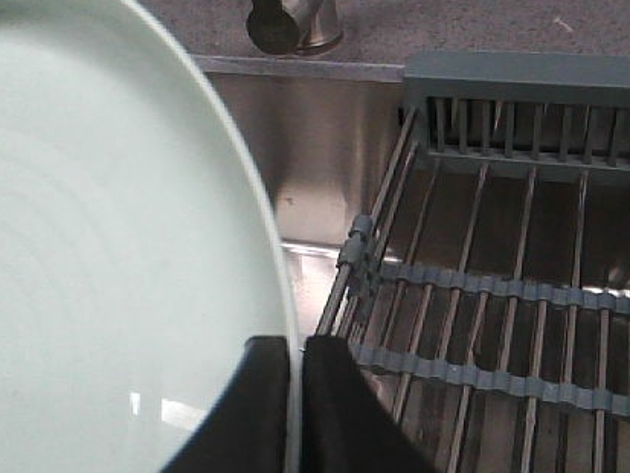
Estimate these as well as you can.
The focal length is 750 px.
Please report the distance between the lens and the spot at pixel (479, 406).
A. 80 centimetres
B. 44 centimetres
B.
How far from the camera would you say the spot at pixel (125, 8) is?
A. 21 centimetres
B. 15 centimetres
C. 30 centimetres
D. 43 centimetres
B.
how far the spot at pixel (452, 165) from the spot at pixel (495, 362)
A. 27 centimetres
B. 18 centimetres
B.
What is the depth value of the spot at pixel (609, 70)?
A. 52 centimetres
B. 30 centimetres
A.
